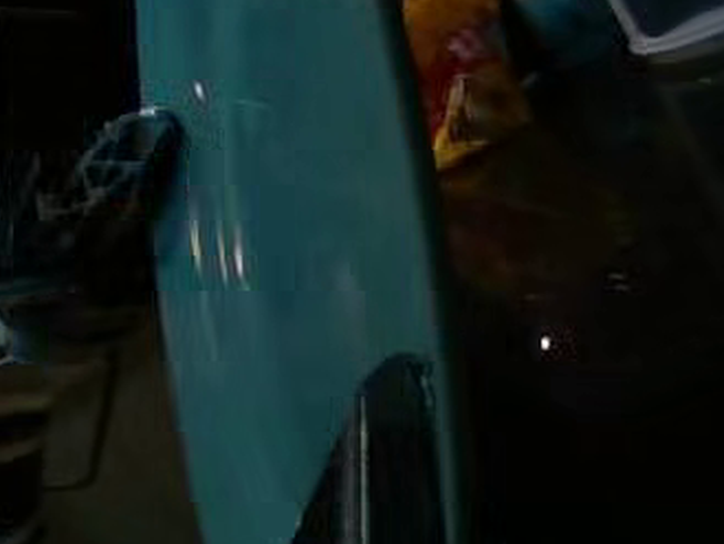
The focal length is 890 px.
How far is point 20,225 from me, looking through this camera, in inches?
roughly 12.3 inches
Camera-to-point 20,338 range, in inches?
roughly 13.4 inches
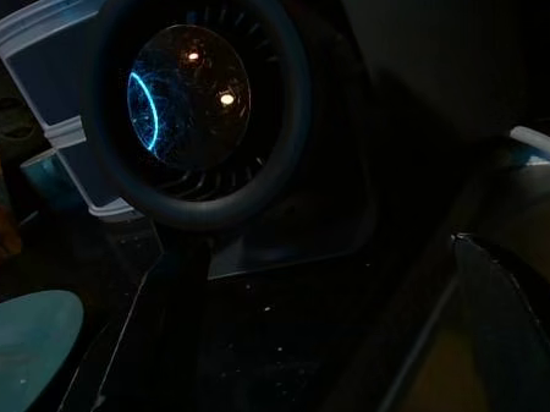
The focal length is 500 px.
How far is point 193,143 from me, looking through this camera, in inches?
roughly 11.5 inches
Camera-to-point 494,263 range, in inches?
roughly 3.5 inches
